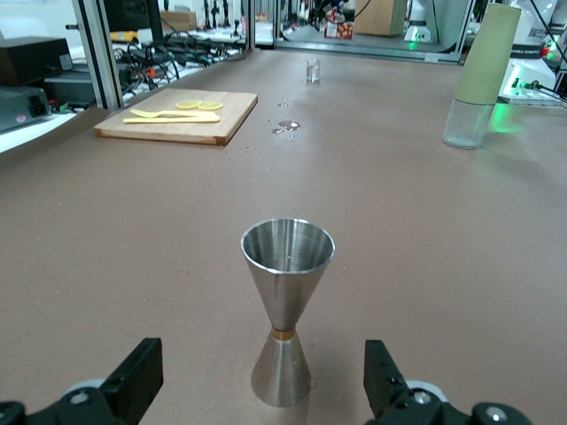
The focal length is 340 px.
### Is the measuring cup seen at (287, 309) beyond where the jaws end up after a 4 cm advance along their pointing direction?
no

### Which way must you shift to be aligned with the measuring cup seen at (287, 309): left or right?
right

